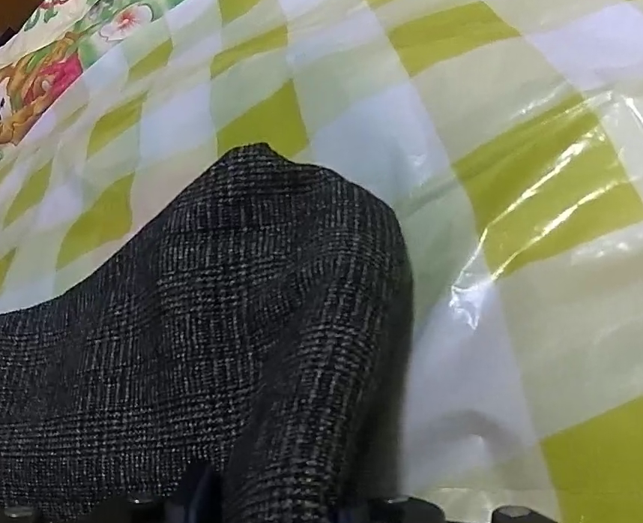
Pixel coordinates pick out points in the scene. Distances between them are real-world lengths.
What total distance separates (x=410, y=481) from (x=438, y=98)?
150 millimetres

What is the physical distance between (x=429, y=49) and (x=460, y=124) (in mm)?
61

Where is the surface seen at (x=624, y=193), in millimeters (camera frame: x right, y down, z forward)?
(94, -24, 155)

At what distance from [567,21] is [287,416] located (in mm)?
207

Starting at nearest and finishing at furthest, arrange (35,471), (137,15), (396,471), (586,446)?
(586,446) < (396,471) < (35,471) < (137,15)

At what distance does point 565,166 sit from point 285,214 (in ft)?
0.305

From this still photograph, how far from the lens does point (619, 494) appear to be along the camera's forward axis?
10.9 centimetres

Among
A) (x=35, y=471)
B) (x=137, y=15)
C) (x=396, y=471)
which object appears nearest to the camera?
(x=396, y=471)

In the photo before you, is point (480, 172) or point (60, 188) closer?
point (480, 172)

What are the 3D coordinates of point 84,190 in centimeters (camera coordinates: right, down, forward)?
(-15.2, -5.0, 34.2)

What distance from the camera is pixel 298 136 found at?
0.257 metres

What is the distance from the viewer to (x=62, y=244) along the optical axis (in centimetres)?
30.9

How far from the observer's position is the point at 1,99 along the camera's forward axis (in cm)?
66.1

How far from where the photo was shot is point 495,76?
0.213 meters

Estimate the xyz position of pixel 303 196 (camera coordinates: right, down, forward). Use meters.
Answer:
(-0.005, -0.020, 0.174)

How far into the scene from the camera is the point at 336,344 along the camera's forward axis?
0.426ft

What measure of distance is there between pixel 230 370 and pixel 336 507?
6.2 centimetres

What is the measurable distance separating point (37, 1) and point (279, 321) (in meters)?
2.311

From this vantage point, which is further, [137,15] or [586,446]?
[137,15]

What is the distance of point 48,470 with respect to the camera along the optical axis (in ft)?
0.538

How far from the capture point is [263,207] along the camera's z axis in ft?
0.583

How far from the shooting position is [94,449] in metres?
0.163
